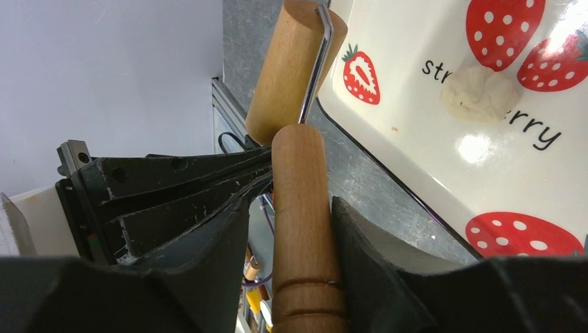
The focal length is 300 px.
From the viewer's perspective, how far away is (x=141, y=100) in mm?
680

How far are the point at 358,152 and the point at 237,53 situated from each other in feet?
1.131

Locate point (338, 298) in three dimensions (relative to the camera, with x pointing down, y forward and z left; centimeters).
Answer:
(4.7, 10.6, -1.6)

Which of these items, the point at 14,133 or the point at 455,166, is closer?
the point at 455,166

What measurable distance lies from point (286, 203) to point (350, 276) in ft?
0.140

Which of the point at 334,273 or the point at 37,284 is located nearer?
the point at 37,284

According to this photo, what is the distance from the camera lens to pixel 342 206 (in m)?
0.124

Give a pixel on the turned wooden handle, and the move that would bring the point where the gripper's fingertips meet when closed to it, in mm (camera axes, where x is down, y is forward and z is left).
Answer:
[297, 159], offset (-21, -7, -4)

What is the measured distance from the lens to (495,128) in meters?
0.216

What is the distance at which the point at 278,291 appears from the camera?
10.8cm

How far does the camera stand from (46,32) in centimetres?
51.0

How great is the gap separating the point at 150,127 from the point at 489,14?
0.722 meters

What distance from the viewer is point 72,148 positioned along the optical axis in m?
0.148

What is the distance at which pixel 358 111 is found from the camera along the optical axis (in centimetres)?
33.0

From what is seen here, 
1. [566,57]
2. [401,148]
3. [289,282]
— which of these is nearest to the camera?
[289,282]

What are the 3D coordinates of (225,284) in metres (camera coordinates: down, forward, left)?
(0.037, 0.095, 0.021)

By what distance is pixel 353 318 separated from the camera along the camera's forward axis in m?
0.095
